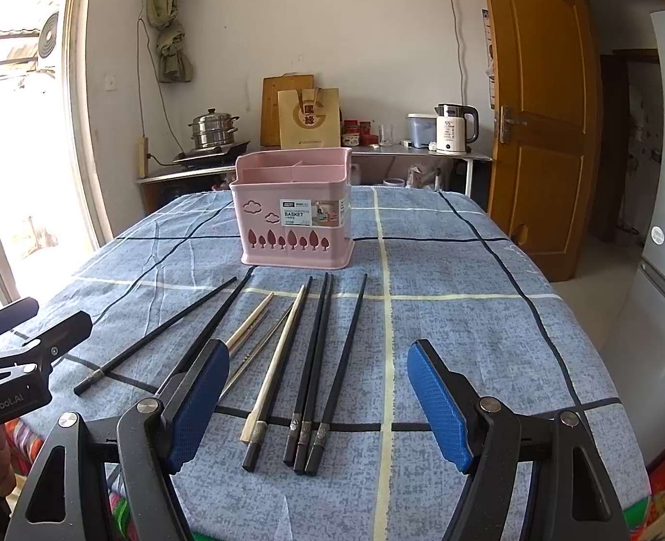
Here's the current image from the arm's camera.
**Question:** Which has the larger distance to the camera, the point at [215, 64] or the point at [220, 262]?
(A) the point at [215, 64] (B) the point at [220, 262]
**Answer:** A

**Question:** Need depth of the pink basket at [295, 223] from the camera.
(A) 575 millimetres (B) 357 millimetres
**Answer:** B

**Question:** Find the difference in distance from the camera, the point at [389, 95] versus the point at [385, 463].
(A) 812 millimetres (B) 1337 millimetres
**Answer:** B

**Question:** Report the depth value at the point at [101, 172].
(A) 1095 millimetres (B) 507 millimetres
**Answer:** A

